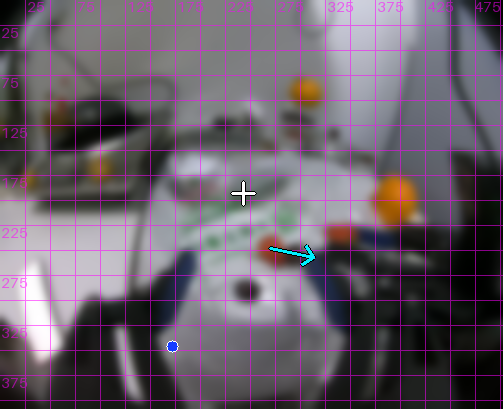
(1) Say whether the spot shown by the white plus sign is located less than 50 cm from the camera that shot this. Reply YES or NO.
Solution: YES
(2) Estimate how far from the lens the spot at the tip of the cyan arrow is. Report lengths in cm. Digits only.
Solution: 10.7
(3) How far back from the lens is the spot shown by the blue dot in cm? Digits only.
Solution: 13.4
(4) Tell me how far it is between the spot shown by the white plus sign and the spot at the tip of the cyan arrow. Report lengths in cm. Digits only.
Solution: 20.2
